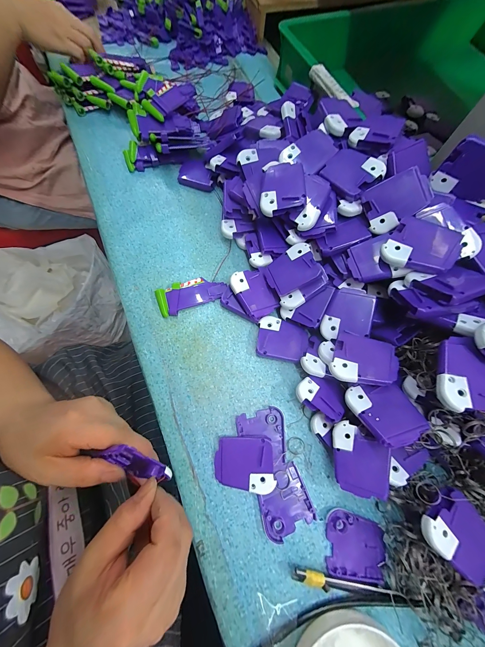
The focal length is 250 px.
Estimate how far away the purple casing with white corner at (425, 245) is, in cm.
24.4
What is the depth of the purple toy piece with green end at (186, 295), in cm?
31.9
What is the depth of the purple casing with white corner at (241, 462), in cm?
26.1
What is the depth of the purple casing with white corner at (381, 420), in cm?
23.6
